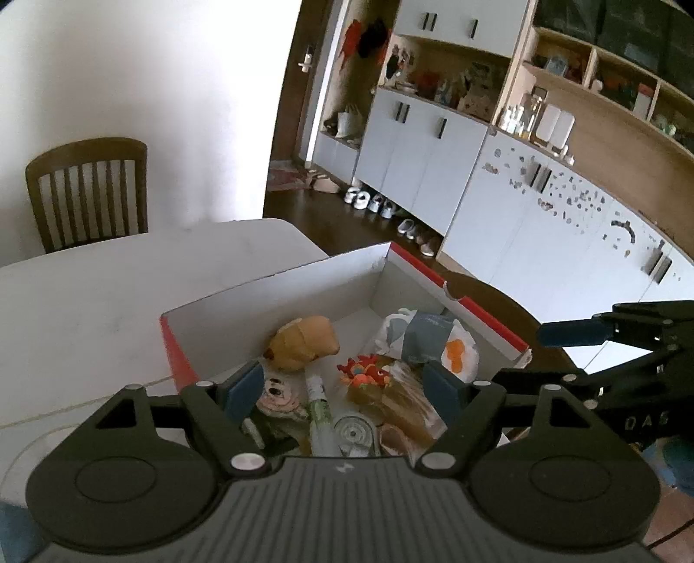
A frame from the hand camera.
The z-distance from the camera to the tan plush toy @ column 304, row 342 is 0.313 m.
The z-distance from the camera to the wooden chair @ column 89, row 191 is 0.799 m.
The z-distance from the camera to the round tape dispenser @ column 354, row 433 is 0.290 m.
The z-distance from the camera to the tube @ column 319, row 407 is 0.284 m.
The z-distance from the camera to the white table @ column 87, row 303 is 0.335 m.
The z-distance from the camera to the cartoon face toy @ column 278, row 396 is 0.279 m.
